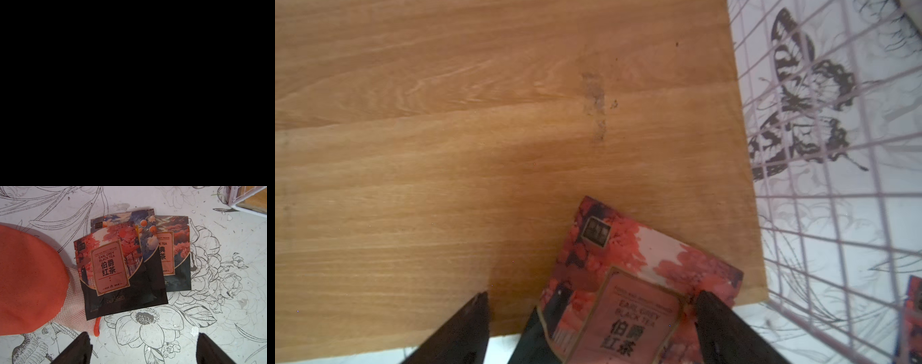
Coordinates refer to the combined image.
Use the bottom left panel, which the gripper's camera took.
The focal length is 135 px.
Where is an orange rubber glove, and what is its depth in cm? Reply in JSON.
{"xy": [10, 281], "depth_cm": 15.1}
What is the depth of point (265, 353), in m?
0.174
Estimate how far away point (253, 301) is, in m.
0.174
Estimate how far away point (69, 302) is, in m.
0.156
